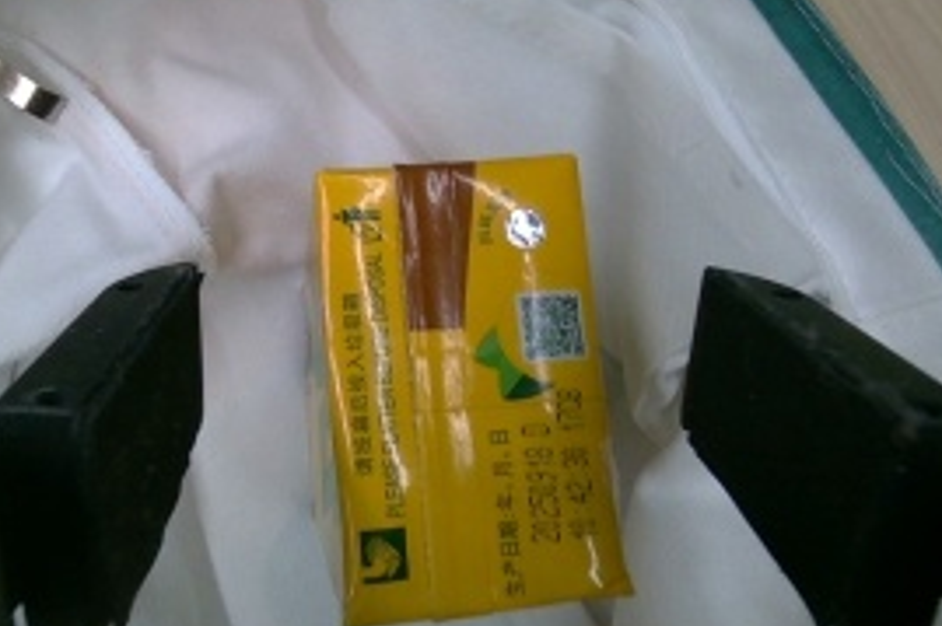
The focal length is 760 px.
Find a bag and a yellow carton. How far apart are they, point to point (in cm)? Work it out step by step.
Bag: at (362, 1), depth ~ 19.8 cm
Yellow carton: at (460, 442), depth ~ 10.3 cm
Offset in the image plane ~ 9.3 cm
Depth offset = 19.8 - 10.3 = 9.5 cm
Distance = sqrt(offset in the image plane**2 + depth offset**2) = sqrt(9.3**2 + 9.5**2) = 13.3 cm
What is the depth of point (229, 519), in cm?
20.4
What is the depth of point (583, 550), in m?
0.10
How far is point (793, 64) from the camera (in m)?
0.17
